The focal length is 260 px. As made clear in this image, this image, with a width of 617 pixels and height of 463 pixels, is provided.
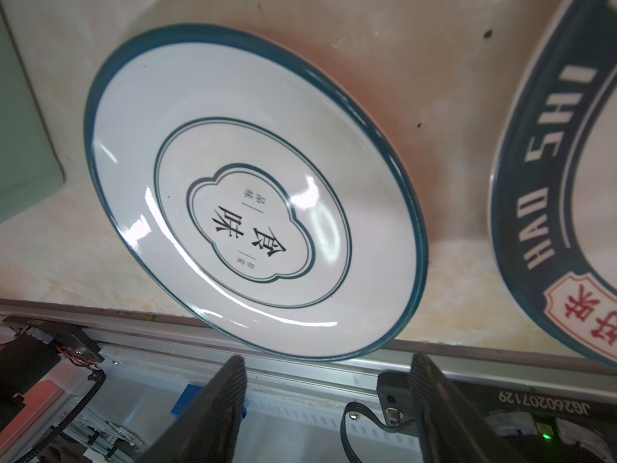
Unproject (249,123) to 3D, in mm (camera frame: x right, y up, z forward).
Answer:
(-24, 43, 109)

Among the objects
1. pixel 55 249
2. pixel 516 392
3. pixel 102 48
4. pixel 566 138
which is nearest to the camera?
pixel 566 138

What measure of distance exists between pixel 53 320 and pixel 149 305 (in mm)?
244

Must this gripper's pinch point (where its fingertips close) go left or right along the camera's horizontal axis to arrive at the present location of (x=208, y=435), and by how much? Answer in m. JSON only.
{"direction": "left", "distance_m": 0.035}

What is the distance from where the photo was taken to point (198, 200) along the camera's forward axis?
5.91 inches

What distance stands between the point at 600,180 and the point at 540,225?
0.02 meters

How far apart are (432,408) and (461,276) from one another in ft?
0.24

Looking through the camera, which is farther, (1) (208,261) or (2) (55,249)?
(2) (55,249)

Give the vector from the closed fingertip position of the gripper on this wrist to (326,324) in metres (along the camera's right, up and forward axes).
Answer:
(0.007, -0.010, 0.075)

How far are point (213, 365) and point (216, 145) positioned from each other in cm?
25.8

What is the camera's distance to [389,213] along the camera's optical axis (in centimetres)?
10.6

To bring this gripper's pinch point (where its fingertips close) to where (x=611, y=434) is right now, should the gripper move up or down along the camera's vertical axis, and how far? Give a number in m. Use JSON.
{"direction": "down", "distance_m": 0.051}

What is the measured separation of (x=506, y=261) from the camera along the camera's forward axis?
0.302 ft

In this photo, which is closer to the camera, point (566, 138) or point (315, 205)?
point (566, 138)

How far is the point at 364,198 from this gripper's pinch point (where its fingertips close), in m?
0.07

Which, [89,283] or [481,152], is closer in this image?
[481,152]

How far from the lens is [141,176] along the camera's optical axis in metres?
0.15

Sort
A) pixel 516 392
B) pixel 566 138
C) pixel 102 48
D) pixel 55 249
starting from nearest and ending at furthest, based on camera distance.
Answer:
pixel 566 138 < pixel 102 48 < pixel 516 392 < pixel 55 249

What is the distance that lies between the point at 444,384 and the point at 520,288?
0.05 m

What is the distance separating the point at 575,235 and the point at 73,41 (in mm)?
229

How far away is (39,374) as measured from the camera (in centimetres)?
40.6

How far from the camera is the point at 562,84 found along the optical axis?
0.209 ft

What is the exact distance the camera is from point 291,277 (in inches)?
6.32

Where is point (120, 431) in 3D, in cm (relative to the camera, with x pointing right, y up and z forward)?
(-50.1, -50.1, 75.5)

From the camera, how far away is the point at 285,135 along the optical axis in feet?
0.35

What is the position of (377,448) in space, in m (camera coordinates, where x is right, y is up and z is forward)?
(0.074, -0.213, 0.275)

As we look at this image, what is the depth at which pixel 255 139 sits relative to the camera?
114 millimetres
